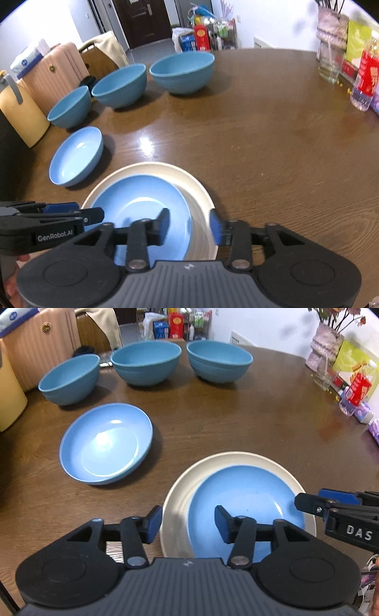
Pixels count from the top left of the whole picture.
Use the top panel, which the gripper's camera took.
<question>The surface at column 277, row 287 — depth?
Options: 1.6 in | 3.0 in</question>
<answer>1.6 in</answer>
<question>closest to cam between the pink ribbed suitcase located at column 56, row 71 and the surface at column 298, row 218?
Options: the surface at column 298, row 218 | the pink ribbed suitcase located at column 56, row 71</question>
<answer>the surface at column 298, row 218</answer>
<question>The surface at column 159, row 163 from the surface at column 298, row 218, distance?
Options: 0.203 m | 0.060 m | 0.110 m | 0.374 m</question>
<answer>0.203 m</answer>
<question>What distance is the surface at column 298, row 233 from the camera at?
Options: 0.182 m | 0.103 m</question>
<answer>0.182 m</answer>
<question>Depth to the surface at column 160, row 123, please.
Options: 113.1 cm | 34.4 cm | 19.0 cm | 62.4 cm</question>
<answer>34.4 cm</answer>
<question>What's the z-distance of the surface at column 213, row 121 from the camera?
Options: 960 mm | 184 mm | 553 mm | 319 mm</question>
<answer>319 mm</answer>
